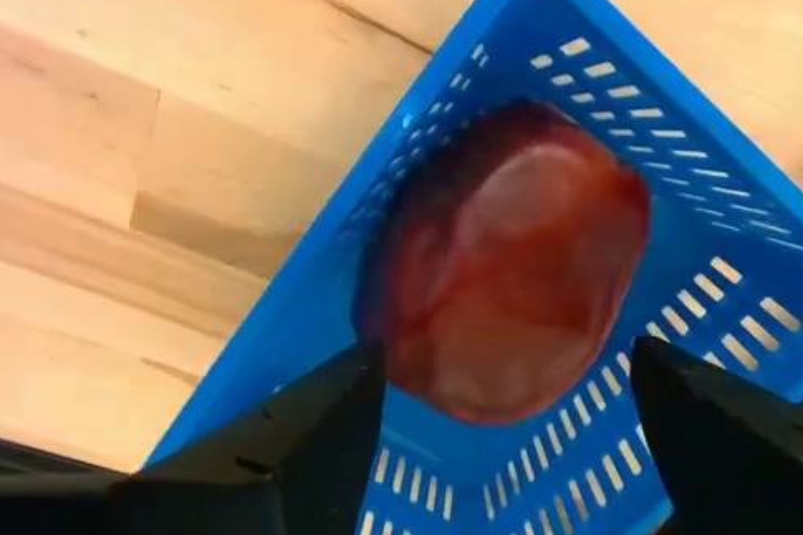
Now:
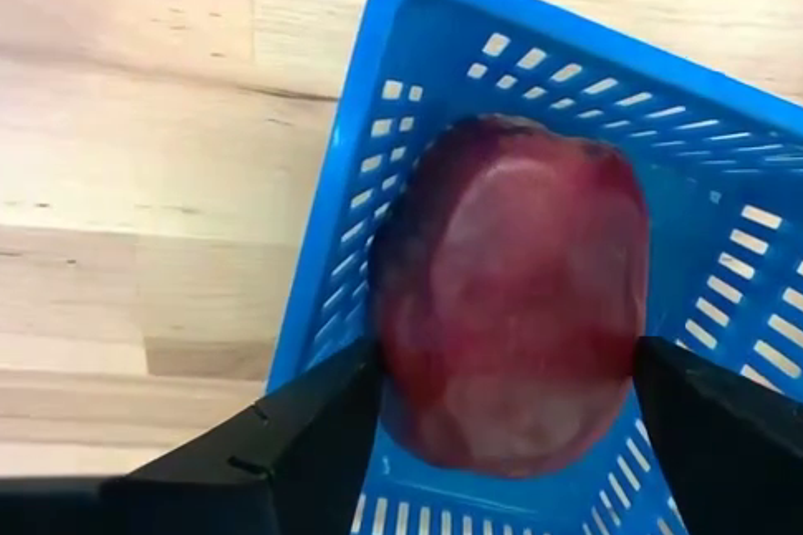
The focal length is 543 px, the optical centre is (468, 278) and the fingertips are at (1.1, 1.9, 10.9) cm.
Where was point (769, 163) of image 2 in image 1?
[750, 225]
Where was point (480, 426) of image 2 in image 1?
[450, 363]
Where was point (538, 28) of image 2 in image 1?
[622, 48]
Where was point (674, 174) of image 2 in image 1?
[669, 209]
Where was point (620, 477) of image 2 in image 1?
[531, 454]
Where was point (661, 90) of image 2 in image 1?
[694, 133]
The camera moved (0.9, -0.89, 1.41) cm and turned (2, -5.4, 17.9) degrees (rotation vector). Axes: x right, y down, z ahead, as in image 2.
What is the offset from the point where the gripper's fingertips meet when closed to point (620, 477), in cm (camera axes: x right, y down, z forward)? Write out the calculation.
Same point in image 1: (531, 454)
Lens distortion: small
Without the rotation = (531, 454) rotated by (-2, 5.4, -17.9) degrees = (640, 442)
Disparity in y = 442 - 477 = -35 px
Pixels from centre = 442 - 278 = 164 px
Depth = (focal length * move down - pixels from centre * move ahead) / disparity = (543 * (-0.89) - 164 * 1.41) / (-35) = (-483.27 - 231.24) / (-35) = -714.51 / (-35) = 20.4 cm
Right of the camera = (x - centre x) * depth / focal length = (620 - 468) * 20.4 / 543 = 5.7 cm
Down from the camera = (y - centre y) * depth / focal length = (477 - 278) * 20.4 / 543 = 7.5 cm
From the fingertips = (right, down, depth) - fingertips = (5.7, 7.5, 20.4) - (1.1, 1.9, 10.9) = (4.6, 5.6, 9.5) cm
Is that point where the fingertips would close? no
